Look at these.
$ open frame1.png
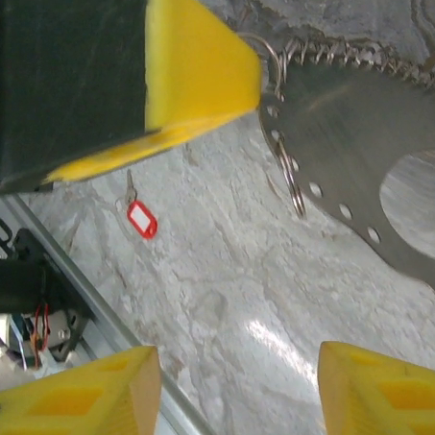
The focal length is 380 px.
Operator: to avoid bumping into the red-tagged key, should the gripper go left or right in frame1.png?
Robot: right
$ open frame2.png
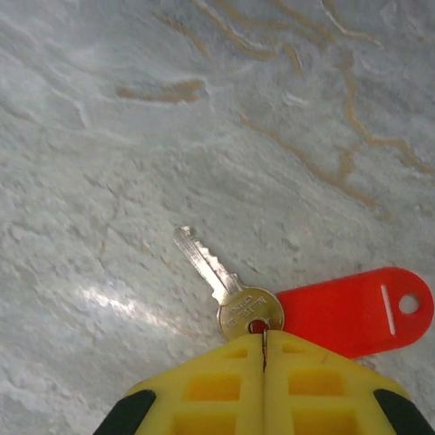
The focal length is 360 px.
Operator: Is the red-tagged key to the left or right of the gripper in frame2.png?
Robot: right
